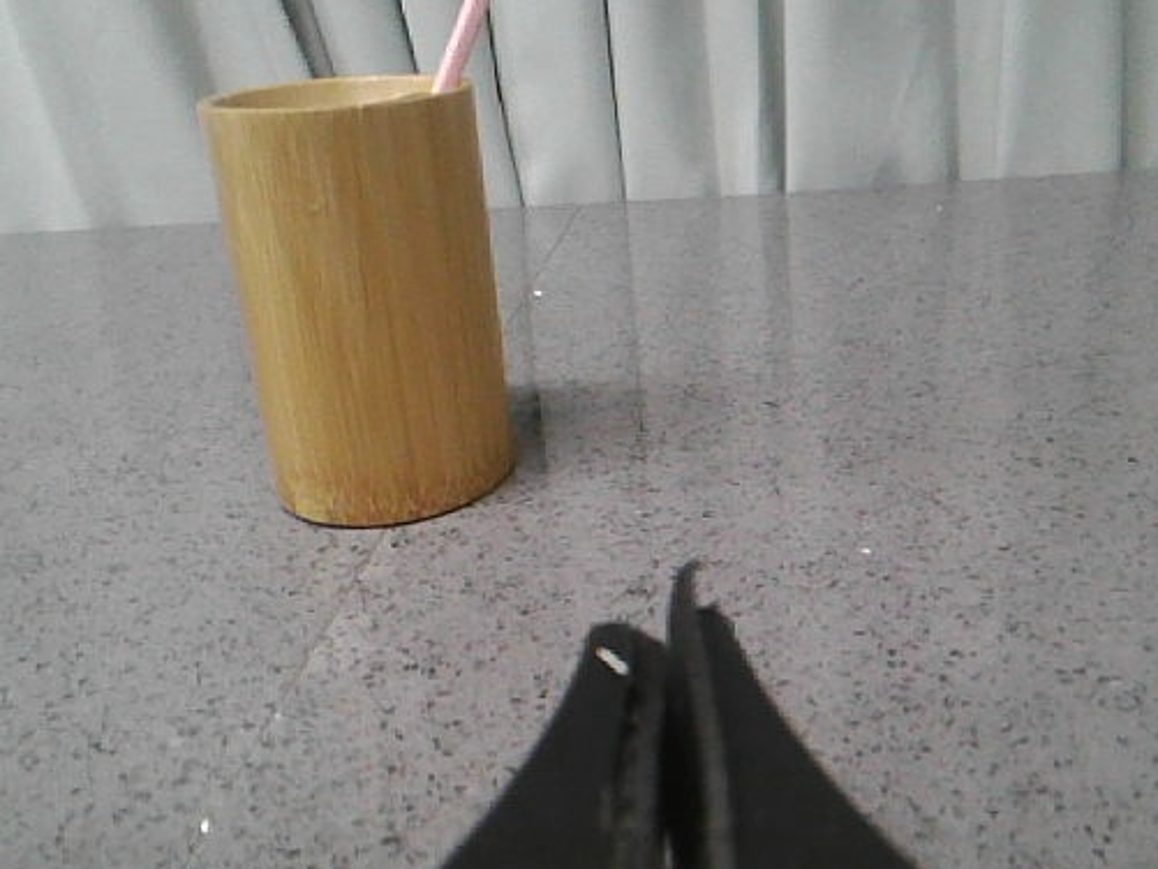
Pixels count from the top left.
Could you tell me whether the bamboo holder @ <364, 296> would fit into a gap 6.5 inches wide? Reply YES or NO.
Answer: YES.
Could you estimate how far the bamboo holder @ <364, 296> is from the camera?
Answer: About 13.1 inches.
